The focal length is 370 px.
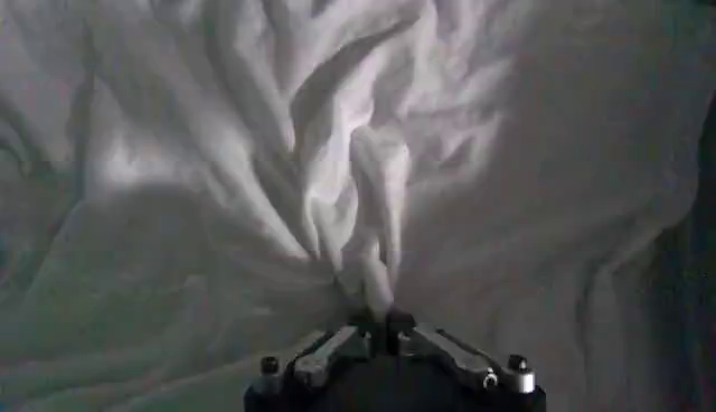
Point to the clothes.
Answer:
(335, 168)

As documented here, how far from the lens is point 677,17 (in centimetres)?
17.1
